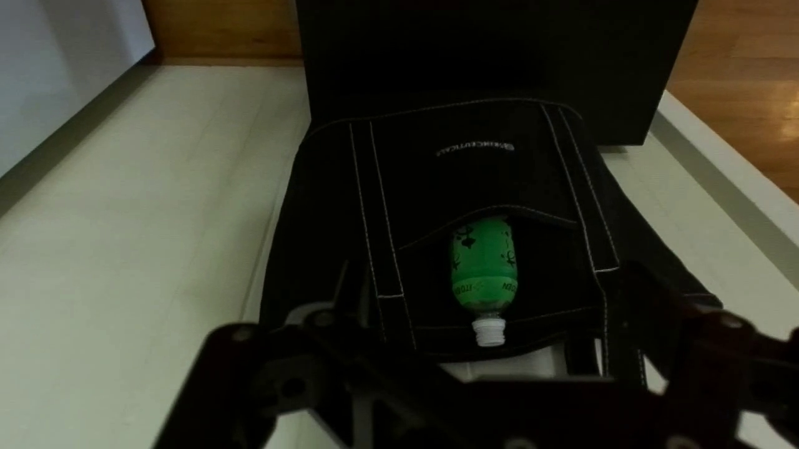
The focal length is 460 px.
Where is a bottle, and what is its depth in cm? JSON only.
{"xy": [484, 265], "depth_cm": 42.7}
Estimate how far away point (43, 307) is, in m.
0.54
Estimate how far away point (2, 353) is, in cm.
49.0
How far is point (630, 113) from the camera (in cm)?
72.0
